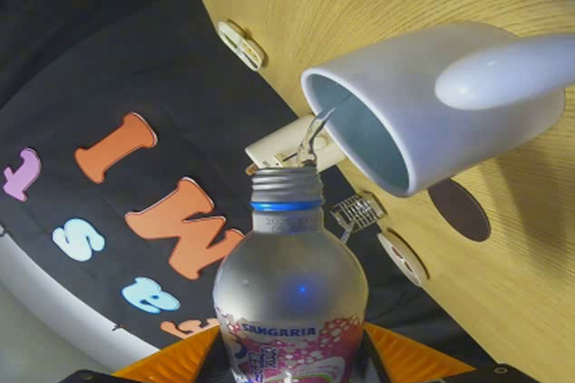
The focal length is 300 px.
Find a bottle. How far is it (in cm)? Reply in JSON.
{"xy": [289, 294], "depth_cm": 9.5}
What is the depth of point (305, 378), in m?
0.10
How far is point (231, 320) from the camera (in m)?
0.10
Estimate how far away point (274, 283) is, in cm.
9.7
